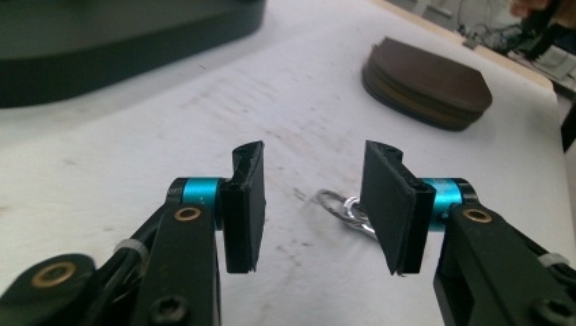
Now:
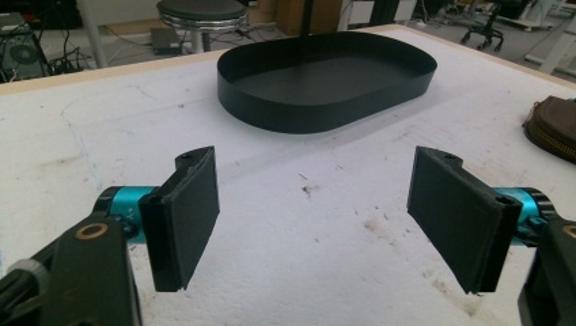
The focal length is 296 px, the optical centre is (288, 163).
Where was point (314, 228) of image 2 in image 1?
out of view
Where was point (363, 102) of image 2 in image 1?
[134, 49]
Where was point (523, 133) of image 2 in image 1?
[360, 81]
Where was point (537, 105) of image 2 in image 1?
[374, 47]
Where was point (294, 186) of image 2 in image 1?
out of view
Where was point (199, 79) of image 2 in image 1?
out of view
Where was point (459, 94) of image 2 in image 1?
[300, 33]
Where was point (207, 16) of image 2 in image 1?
out of view
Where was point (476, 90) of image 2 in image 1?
[321, 27]
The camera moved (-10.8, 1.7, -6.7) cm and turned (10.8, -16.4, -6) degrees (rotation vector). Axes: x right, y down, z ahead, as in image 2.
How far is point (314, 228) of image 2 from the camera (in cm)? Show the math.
In image 1: out of view, so can't triangulate
Estimated depth ≈ 19.0 cm
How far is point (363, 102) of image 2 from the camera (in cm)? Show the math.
In image 1: (134, 49)
Lens distortion: small
Corrected for the turn = (134, 49) rotated by (-10.8, 16.4, 6) degrees = (243, 108)
Parallax in x = 243 - 363 = -120 px
Pixels from centre = 243 - 288 = -45 px
Depth = (focal length * move right - pixels from centre * move ahead) / parallax = (296 * (-10.8) - (-45) * (-6.7)) / (-120) = (-3196.8 - 301.5) / (-120) = -3498.3 / (-120) = 29.2 cm
